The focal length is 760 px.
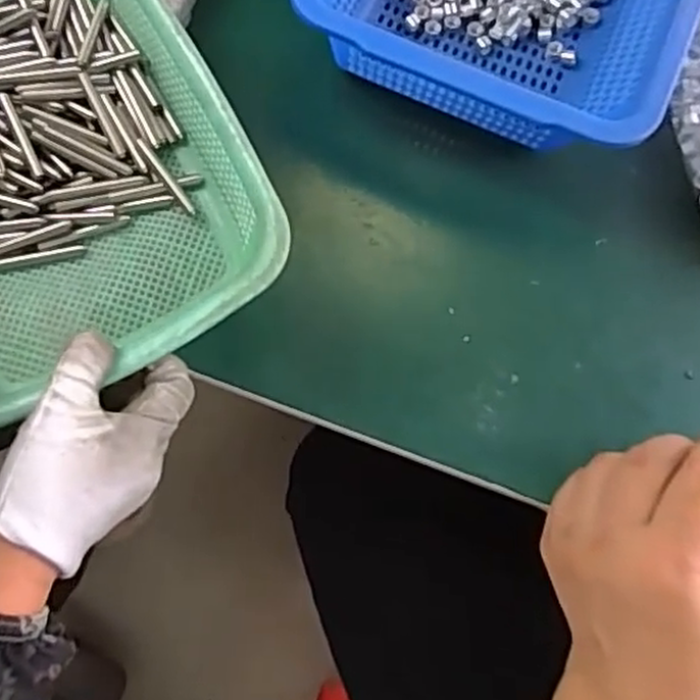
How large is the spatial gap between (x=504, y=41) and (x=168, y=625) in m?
1.040

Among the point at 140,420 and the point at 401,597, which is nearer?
the point at 140,420

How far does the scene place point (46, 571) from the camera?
1.089ft

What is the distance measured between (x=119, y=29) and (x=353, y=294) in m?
0.237

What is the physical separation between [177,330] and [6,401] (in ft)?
0.299

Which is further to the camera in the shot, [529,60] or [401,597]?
[401,597]

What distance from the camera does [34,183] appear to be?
1.449 feet

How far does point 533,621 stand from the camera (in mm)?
661

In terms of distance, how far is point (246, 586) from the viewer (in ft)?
4.143

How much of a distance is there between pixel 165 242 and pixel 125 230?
0.028m

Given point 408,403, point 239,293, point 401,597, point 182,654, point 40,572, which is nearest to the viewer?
point 40,572

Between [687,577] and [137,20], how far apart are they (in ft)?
1.407

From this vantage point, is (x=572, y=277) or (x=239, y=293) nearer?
(x=239, y=293)

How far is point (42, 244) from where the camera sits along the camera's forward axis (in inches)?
17.52

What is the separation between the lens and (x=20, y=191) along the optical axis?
0.442 meters

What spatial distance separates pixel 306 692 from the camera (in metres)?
1.193

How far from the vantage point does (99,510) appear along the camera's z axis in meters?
0.339

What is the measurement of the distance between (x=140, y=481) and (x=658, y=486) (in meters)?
0.234

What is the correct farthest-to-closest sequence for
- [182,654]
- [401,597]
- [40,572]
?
1. [182,654]
2. [401,597]
3. [40,572]

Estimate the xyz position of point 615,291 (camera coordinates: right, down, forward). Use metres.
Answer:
(0.177, -0.042, 0.535)

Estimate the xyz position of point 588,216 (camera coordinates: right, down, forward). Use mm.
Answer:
(163, -94, 538)

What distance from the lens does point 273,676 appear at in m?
1.208

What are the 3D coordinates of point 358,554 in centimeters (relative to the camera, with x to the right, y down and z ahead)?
(0.4, 17.8, 70.6)
